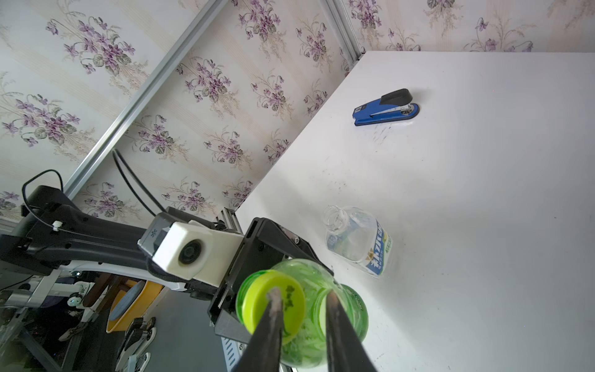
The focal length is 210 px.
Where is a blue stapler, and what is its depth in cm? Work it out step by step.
Pixel: (393, 107)
Endpoints: (355, 119), (411, 102)
Size in pixels = sqrt((411 - 355)**2 + (119 - 102)**2) = 59 px
True size ~ 13.5 cm
Depth = focal length * true size / size in pixels = 210 * 13.5 / 59 = 48.1 cm
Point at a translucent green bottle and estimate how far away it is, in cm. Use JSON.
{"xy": [294, 282], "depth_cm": 10.7}
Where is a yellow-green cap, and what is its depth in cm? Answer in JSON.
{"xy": [271, 279], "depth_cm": 10.0}
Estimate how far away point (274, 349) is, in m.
0.068
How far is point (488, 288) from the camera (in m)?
0.281
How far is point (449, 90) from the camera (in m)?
0.458
